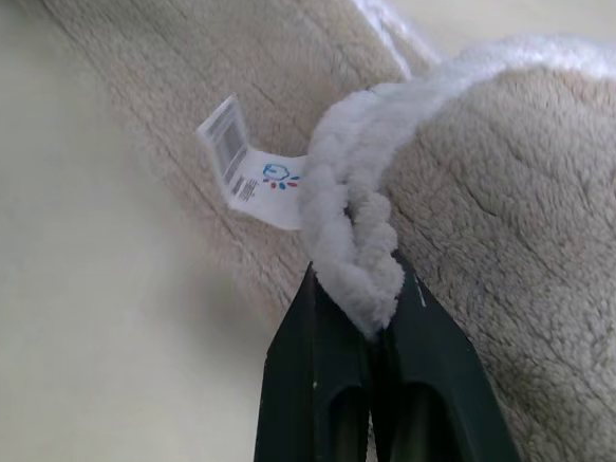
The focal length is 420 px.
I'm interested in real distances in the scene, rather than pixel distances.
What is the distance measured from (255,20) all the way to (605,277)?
114mm

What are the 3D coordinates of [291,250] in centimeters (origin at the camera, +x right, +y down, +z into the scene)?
(-0.4, 0.4, 9.5)

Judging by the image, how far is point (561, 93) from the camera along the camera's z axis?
0.10 meters

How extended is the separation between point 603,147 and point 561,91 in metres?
0.02

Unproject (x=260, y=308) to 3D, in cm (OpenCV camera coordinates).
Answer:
(-1.1, 1.8, 9.6)

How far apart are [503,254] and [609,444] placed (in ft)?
0.12

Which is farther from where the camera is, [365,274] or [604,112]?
[604,112]

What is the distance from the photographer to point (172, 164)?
0.11 m

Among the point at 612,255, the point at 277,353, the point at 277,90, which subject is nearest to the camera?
the point at 277,353

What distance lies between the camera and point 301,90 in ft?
0.38

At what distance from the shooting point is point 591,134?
0.09 meters

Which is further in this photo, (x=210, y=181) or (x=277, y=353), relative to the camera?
(x=210, y=181)

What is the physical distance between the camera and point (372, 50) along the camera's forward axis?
114 millimetres

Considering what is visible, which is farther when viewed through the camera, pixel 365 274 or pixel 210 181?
pixel 210 181

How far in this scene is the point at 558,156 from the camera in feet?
0.30

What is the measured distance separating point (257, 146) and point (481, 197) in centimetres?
5.7

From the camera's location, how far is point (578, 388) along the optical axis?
0.235 ft

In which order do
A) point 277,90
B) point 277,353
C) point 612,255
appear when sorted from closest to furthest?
point 277,353
point 612,255
point 277,90

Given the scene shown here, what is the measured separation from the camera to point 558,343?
75 mm

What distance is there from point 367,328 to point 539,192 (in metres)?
0.05

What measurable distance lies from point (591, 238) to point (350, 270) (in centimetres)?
5.4

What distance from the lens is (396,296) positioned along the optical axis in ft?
0.21

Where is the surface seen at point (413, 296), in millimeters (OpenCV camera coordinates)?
(16, 10, 65)
